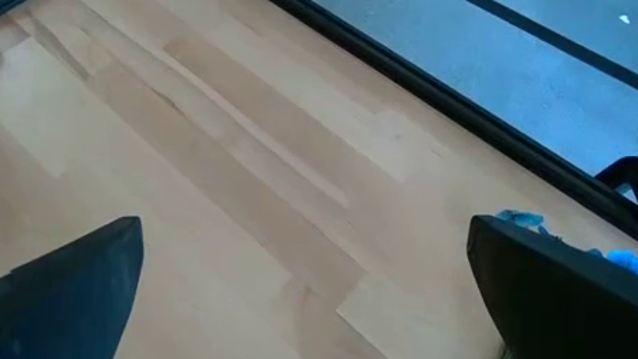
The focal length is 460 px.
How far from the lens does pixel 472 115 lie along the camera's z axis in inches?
19.81

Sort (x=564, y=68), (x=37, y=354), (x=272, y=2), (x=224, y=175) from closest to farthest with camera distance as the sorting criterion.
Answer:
1. (x=37, y=354)
2. (x=224, y=175)
3. (x=272, y=2)
4. (x=564, y=68)

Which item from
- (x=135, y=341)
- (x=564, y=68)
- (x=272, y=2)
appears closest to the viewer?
(x=135, y=341)

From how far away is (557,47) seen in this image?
5.804ft

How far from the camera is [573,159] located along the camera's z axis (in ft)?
5.03

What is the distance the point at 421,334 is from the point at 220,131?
0.27 meters

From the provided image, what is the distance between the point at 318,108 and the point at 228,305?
0.746 feet

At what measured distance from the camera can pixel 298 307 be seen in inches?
15.97

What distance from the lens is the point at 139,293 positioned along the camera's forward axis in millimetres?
397

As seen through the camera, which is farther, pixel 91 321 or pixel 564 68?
pixel 564 68

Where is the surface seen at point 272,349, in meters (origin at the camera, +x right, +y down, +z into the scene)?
(-0.039, 0.141, 0.388)

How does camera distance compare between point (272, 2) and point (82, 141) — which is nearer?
point (82, 141)

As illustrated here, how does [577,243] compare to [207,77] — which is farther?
[207,77]

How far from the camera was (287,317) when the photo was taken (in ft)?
1.31

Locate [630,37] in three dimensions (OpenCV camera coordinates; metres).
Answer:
(1.149, -0.531, 1.826)

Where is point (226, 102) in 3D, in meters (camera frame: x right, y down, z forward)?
(-0.103, -0.084, 0.497)

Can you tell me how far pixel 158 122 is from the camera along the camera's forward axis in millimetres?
479

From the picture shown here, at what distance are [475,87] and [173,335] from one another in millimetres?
1484

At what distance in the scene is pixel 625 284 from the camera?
78mm

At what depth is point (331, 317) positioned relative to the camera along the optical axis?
1.328 ft

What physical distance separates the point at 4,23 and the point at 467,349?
24.68 inches

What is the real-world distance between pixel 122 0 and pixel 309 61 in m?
0.26

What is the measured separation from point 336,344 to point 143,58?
0.38 meters
